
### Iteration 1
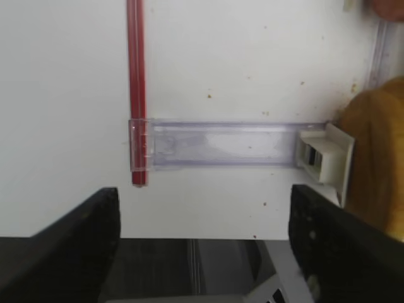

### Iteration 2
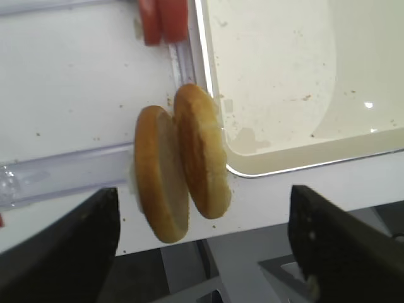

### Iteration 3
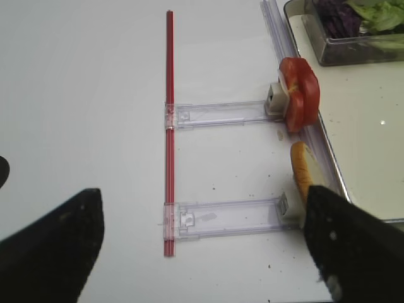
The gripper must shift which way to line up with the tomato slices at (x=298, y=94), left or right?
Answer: right
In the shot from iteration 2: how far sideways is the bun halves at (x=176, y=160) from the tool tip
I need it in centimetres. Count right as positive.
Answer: -1.7
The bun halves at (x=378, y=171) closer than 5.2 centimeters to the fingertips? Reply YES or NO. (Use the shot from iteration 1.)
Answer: NO
